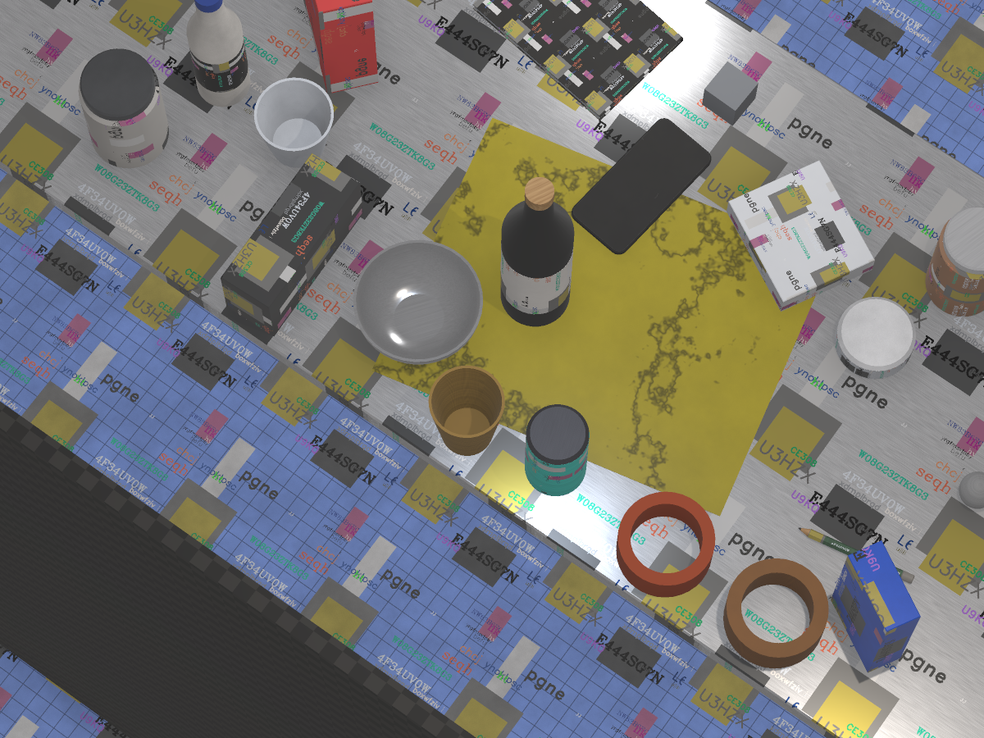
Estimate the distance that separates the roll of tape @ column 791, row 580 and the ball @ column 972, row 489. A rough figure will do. 0.2 meters
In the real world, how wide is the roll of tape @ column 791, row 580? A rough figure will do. 0.1 meters
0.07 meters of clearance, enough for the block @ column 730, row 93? yep
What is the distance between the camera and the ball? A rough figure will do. 3.5 meters
